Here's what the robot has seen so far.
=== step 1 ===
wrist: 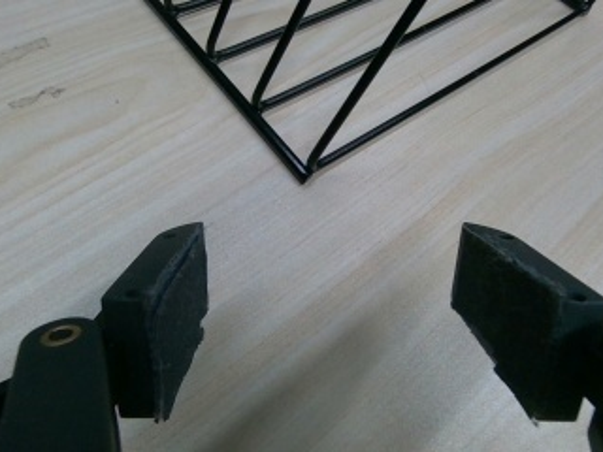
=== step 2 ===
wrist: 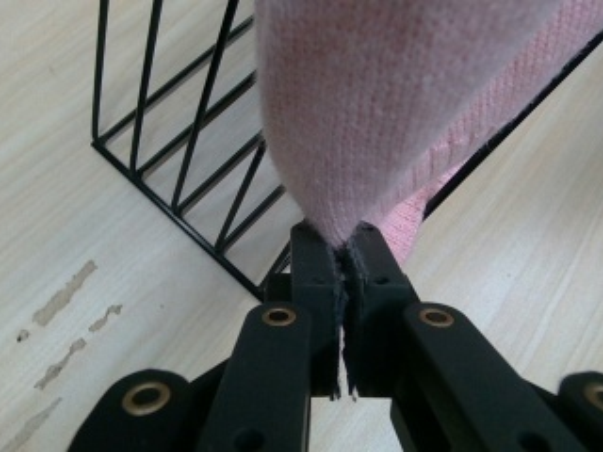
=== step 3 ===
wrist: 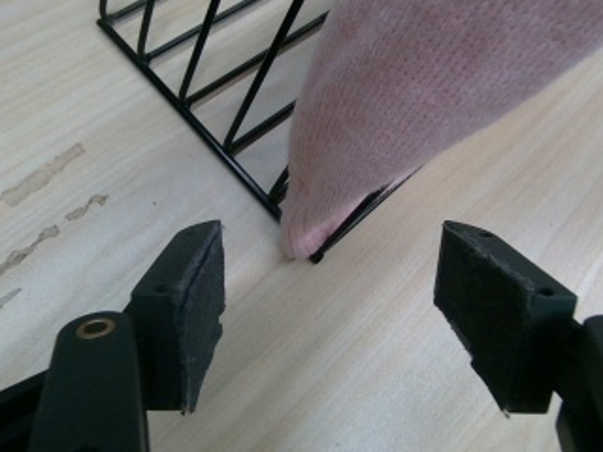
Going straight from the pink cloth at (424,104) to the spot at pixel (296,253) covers 9.4 cm.
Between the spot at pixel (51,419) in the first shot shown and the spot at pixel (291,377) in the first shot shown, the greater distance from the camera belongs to the spot at pixel (291,377) in the first shot shown.
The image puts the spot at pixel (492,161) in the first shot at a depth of 16.4 cm.
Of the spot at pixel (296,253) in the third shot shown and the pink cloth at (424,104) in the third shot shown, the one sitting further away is the spot at pixel (296,253) in the third shot shown.
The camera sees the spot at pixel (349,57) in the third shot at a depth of 9.3 cm.
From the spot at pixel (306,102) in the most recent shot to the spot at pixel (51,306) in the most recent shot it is 12.9 cm.
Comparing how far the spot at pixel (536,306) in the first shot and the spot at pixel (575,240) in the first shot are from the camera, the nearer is the spot at pixel (536,306) in the first shot.
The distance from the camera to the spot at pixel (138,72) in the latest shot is 20.0 cm.
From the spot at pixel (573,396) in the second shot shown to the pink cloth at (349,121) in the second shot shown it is 5.6 cm.
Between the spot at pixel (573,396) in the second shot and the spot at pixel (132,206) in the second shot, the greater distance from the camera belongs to the spot at pixel (132,206) in the second shot.
